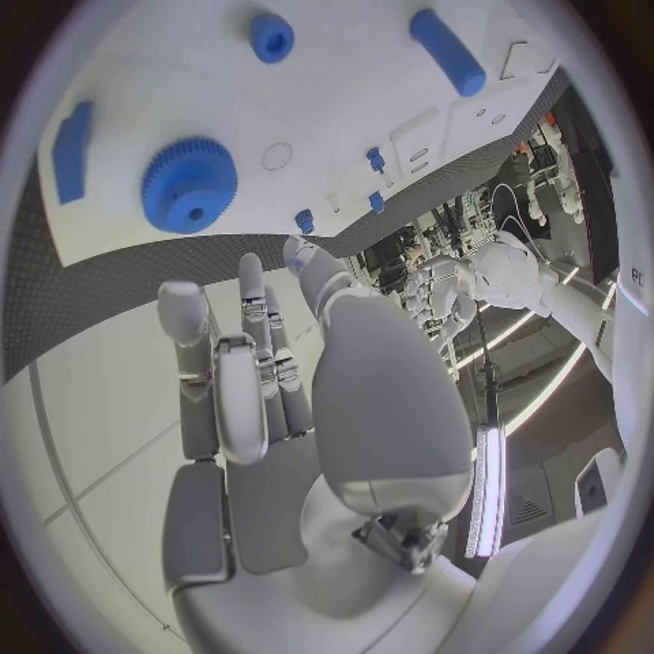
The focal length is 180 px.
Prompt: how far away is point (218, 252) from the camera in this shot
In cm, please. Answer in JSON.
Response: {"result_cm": 21.1}

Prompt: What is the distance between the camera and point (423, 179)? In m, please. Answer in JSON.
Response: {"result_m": 0.266}

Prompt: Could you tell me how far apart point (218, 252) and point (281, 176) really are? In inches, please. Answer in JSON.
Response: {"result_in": 5.0}

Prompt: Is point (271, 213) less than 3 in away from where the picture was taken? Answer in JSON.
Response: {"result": false}

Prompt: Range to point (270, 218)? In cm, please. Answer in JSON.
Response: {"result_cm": 19.6}

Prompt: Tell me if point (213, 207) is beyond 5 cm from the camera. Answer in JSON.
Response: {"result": true}

